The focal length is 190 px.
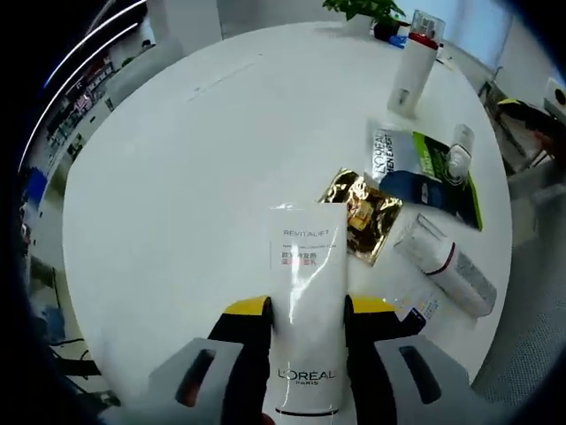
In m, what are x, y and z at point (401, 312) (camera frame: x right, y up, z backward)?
(0.077, -0.072, -0.115)

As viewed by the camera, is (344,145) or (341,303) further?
(344,145)

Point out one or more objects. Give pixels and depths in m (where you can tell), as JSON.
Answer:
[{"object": "potted plant", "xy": [363, 9]}, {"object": "red-banded white tube", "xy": [447, 266], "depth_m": 0.102}, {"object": "tall pump bottle", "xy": [415, 64]}, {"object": "gold sachet", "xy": [364, 212], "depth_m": 0.148}, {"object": "small flat sample packet", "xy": [416, 305], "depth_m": 0.116}, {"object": "round white table", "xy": [177, 177], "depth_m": 0.171}]

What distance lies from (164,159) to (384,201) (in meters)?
0.256

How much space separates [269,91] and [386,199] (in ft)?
0.753

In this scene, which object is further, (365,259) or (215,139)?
(215,139)

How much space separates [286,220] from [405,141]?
0.172 m

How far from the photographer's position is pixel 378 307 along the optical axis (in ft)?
0.276

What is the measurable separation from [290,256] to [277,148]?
4.44 inches

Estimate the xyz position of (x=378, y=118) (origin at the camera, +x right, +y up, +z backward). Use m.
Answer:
(0.102, 0.131, -0.207)

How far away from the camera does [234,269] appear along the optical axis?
133 millimetres

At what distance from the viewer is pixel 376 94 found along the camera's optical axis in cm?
23.8

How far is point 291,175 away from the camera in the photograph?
16.7 cm

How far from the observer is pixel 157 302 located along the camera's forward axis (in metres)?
0.117

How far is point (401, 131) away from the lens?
0.196m

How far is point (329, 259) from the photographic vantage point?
12.0 cm

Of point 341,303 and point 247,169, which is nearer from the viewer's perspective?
point 341,303

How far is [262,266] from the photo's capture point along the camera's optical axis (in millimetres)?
134
